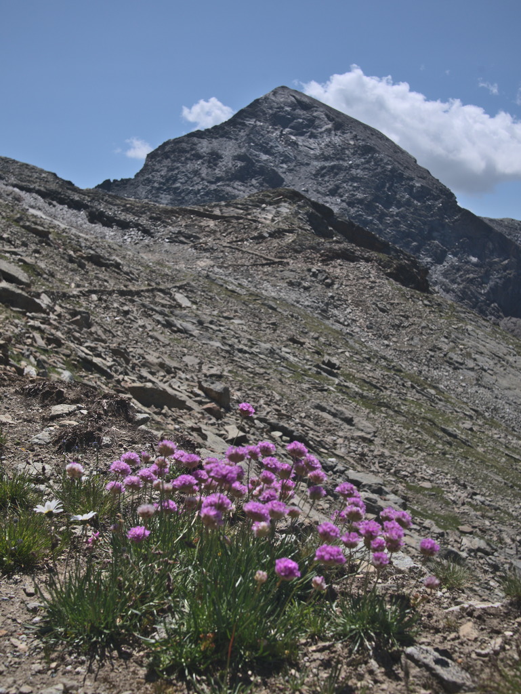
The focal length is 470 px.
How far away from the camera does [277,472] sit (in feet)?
13.2

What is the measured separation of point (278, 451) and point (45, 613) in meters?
7.87

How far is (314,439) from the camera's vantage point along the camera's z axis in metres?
13.1

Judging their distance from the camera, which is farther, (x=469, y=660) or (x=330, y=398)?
(x=330, y=398)

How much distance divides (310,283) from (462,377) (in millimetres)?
11913

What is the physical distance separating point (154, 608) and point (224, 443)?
6505mm

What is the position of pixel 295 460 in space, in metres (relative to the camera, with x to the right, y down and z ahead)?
(0.36, 1.16, 4.84)

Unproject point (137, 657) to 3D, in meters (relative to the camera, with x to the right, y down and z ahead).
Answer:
(-0.82, 2.08, 3.16)

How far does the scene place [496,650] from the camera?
11.2 ft

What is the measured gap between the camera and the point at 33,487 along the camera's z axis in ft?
15.8

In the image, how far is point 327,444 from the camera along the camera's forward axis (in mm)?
13367

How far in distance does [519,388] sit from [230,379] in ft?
75.0

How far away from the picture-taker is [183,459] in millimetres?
3877

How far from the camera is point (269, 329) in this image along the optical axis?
930 inches

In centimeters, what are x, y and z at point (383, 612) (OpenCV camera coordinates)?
(91, 198, 352)

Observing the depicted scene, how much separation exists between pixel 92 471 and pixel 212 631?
284cm

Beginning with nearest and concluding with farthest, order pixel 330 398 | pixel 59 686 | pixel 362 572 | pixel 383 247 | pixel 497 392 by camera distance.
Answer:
pixel 59 686 → pixel 362 572 → pixel 330 398 → pixel 497 392 → pixel 383 247

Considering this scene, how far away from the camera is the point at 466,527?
446 inches

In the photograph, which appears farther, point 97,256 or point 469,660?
point 97,256

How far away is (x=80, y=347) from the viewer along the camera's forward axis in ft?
37.5

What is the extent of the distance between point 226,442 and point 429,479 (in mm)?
6826

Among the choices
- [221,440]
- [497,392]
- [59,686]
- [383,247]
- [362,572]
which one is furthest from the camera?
[383,247]
